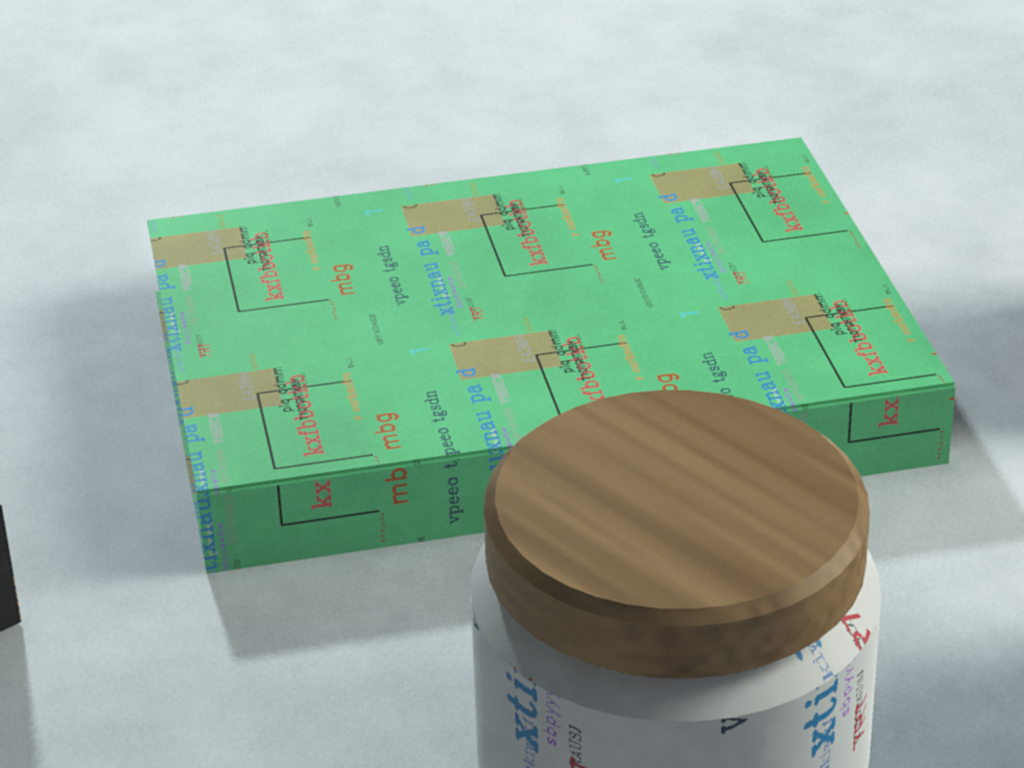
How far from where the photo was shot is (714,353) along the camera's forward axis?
0.649 metres

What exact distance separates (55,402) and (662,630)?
30.1cm

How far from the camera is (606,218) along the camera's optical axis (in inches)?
27.72

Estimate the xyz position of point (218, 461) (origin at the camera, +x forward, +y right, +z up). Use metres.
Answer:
(0.616, -0.070, -0.018)

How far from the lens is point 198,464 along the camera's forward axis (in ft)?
2.019

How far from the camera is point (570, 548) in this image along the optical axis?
43.3 centimetres

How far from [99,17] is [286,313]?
23.7cm

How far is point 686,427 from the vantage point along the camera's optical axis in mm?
461

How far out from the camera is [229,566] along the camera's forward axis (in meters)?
0.620

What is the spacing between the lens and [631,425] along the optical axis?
461 mm

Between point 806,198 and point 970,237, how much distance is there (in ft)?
0.189

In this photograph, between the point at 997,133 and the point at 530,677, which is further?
the point at 997,133

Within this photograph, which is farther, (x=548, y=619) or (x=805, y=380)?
(x=805, y=380)

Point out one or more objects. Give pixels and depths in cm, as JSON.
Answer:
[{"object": "book", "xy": [512, 325], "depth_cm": 66.2}]

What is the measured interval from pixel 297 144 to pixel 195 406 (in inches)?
6.91

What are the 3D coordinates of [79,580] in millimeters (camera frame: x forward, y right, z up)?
(619, -103, -47)

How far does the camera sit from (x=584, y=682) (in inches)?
16.97

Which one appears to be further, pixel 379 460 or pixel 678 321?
pixel 678 321
